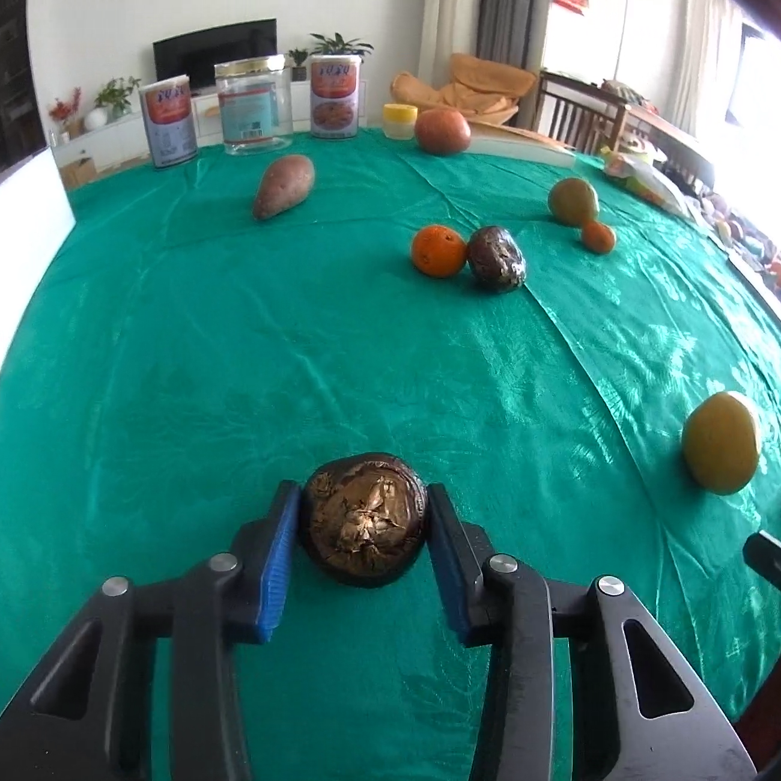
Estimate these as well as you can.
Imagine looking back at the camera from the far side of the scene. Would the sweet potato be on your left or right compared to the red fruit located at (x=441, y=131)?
Right.
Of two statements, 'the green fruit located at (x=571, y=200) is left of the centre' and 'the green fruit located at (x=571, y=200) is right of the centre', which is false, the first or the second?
The first.
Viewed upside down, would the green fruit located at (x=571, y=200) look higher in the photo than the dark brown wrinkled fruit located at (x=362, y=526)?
No.
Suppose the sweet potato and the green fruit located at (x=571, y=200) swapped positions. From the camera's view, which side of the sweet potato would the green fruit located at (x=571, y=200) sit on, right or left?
Left.
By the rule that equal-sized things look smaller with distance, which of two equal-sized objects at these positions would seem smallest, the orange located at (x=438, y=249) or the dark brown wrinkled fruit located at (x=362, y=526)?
The orange.
